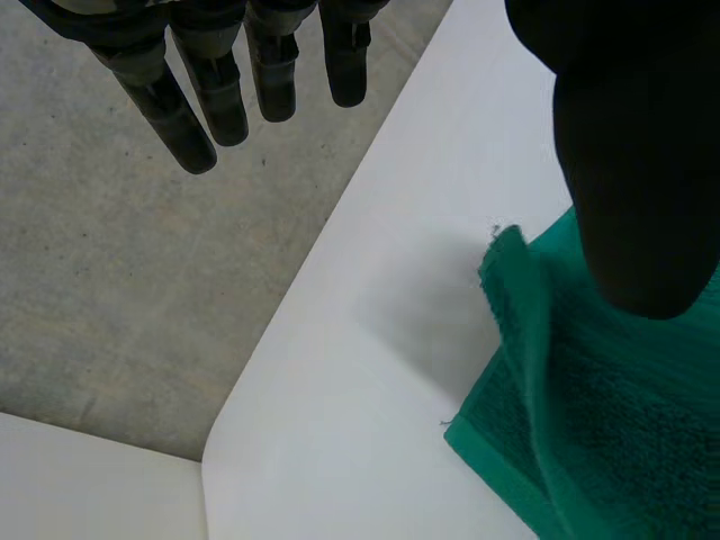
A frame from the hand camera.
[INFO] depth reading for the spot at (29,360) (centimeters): 46
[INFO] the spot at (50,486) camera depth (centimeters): 42
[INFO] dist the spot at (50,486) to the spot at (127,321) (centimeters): 17
